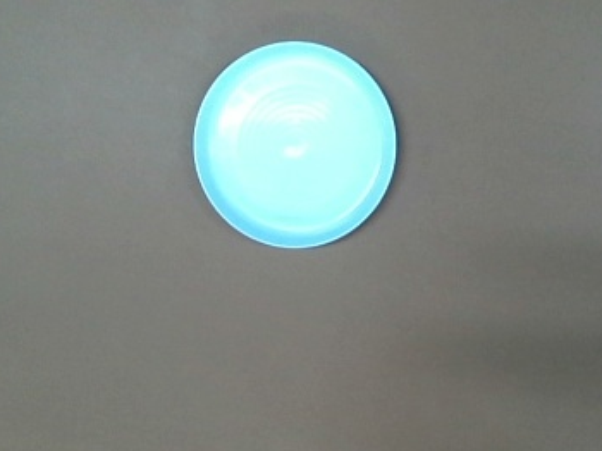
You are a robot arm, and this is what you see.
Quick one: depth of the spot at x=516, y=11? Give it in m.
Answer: 0.590 metres
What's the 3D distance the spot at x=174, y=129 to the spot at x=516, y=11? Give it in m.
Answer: 0.331 metres
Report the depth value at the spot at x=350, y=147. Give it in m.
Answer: 0.610 metres
